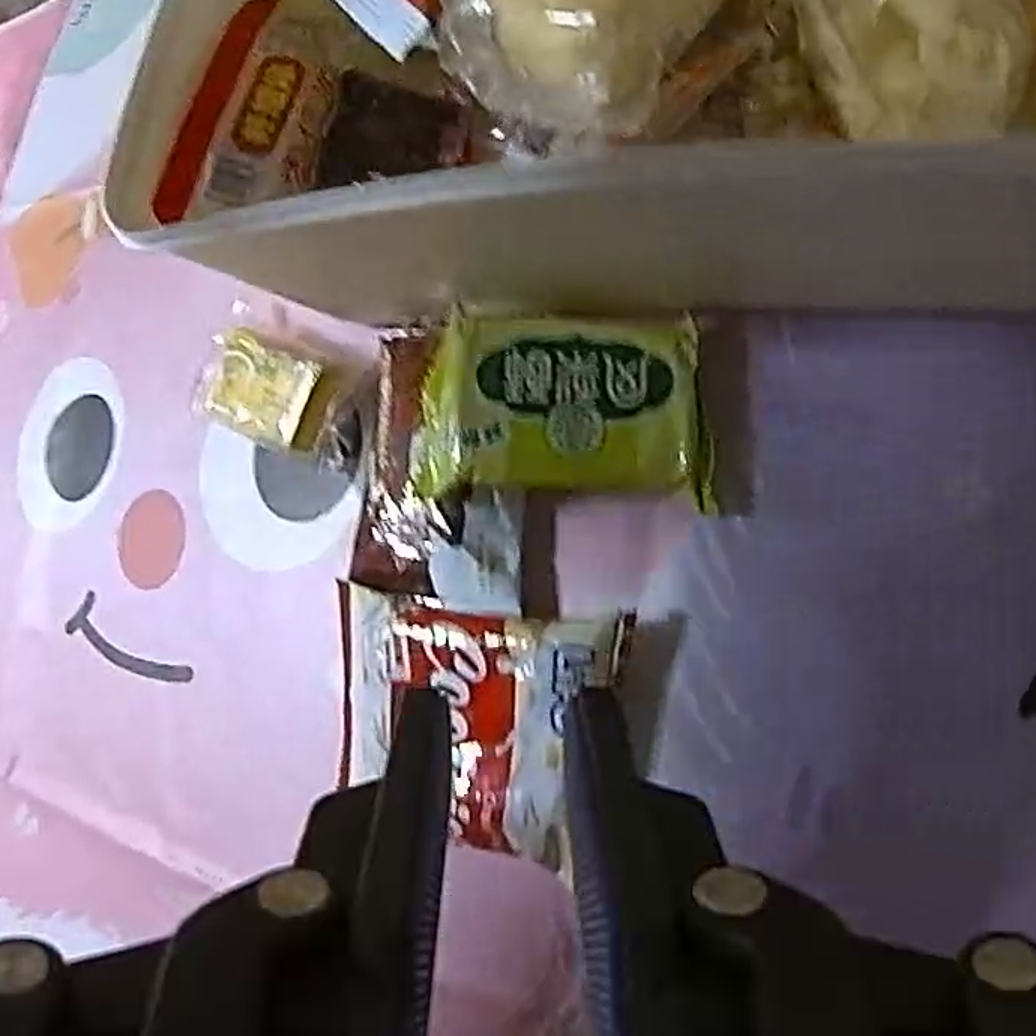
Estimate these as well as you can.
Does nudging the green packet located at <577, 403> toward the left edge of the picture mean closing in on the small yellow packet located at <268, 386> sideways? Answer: yes
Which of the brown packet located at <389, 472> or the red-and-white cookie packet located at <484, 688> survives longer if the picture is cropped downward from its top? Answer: the red-and-white cookie packet
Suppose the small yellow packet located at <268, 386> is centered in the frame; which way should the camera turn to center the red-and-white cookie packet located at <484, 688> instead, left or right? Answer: right
